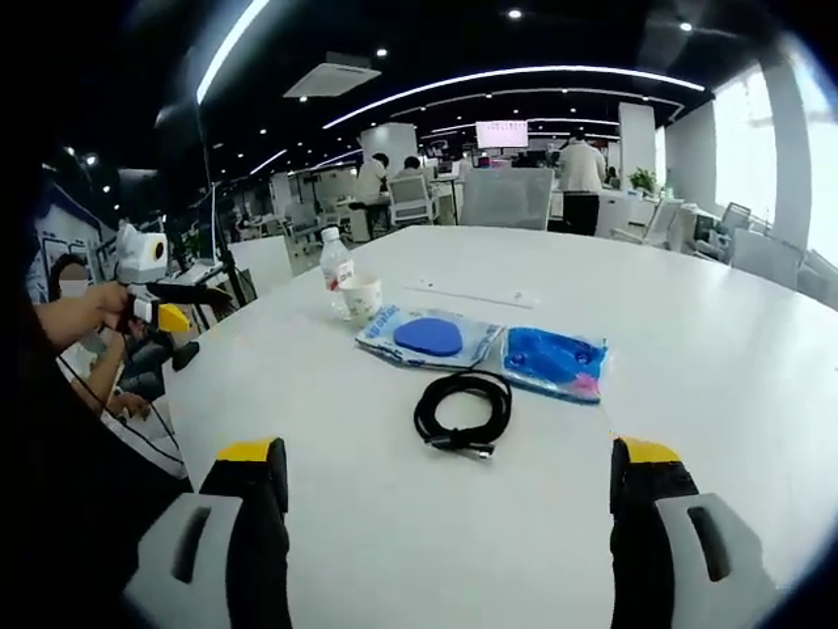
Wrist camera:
When swapping the paper cup and the blue tissue packet at pixel (557, 366), which object travels toward the right of the frame: the paper cup or the blue tissue packet at pixel (557, 366)? -> the paper cup
Sweeping your eyes left to right across the picture, which one do you see second, the blue tissue packet at pixel (557, 366) or the paper cup? -> the blue tissue packet
